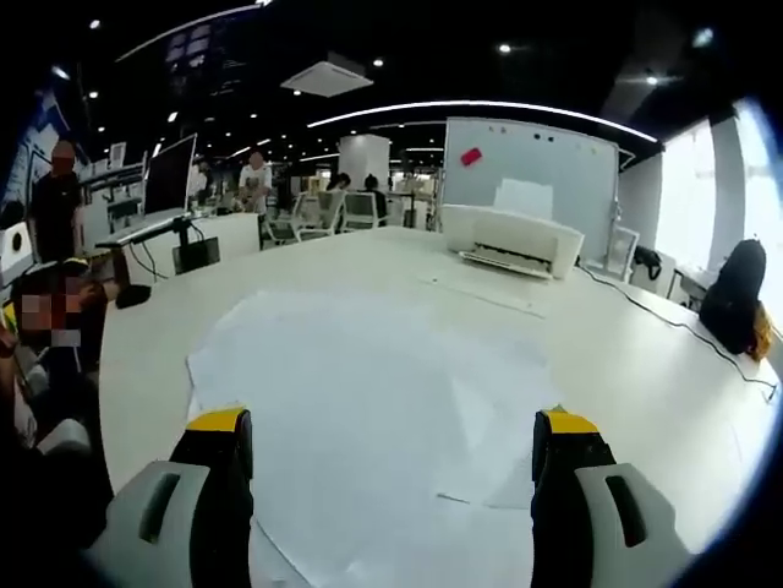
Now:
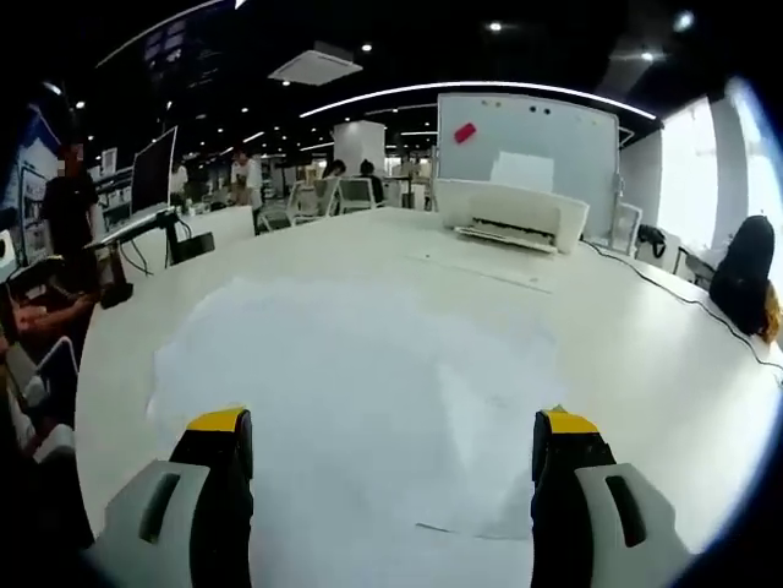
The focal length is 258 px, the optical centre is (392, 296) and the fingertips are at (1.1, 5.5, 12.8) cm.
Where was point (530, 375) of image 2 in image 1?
[527, 387]
